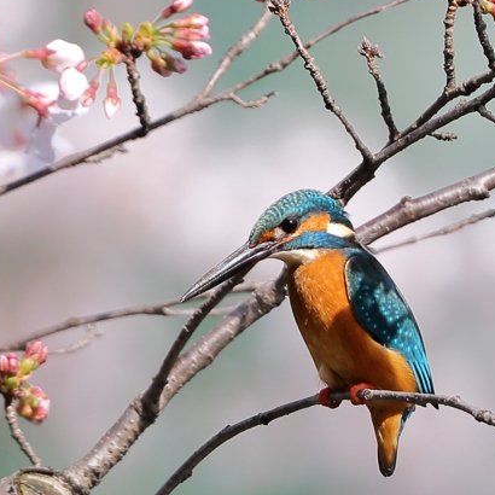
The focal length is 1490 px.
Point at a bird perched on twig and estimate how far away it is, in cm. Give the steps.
Location: (338, 308)
Endpoints: (272, 207), (407, 414)
Span in pixels = √((407 - 272)² + (414 - 207)²) = 247 px
Real span ≈ 11.2 cm
Distance = focal length × real span / span in pixels = 1490 × 11.2 / 247 = 67.6 cm
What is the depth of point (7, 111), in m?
0.612
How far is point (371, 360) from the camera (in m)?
0.662
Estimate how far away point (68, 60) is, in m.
0.575
